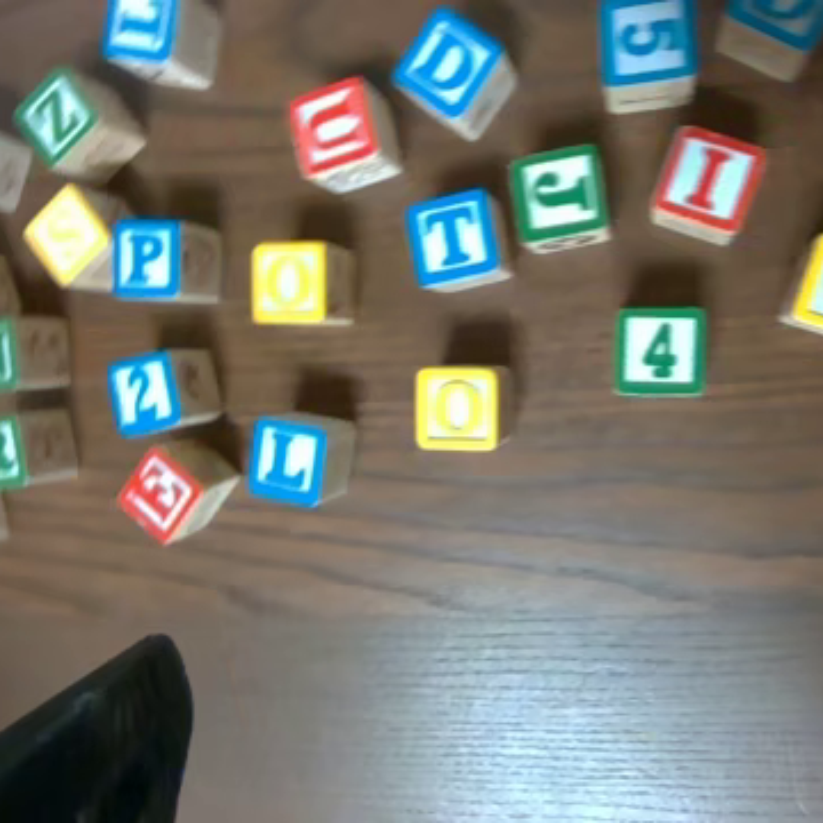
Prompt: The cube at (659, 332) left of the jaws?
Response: Nope

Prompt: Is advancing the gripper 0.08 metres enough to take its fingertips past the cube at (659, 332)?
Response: Nope

